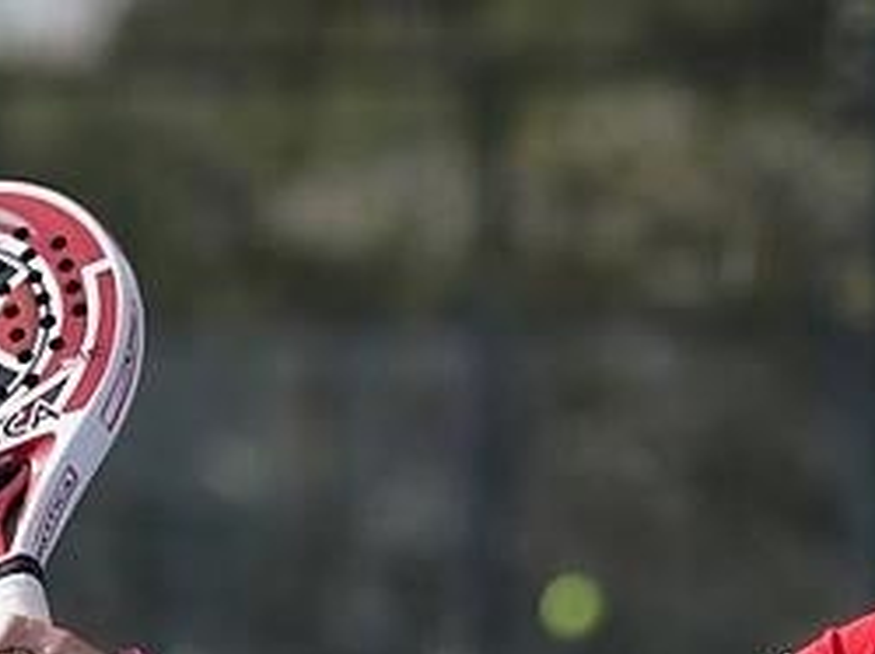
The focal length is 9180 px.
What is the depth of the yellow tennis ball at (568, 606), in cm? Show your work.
Opposite edges: (537, 606), (607, 606)
Physical size ≈ 12.8 cm
Apparent size = 607 − 537 = 70 px
Distance from the camera = focal length × physical size ÷ apparent size = 9180 × 12.8 ÷ 70 = 1678.6 cm
